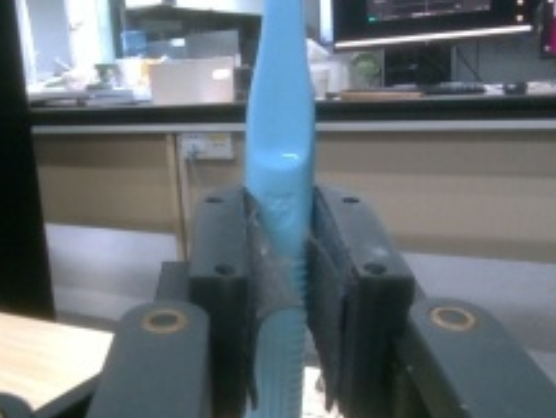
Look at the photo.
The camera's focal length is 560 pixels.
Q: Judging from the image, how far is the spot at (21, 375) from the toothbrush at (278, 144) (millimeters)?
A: 455 mm.
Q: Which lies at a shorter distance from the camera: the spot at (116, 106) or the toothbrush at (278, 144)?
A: The toothbrush at (278, 144).
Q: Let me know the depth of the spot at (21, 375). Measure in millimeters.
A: 463 mm.
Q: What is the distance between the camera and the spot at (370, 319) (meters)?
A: 0.078 m.
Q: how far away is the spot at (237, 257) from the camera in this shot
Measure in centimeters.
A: 8.0 cm.
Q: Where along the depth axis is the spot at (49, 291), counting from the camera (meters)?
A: 1.411 m.
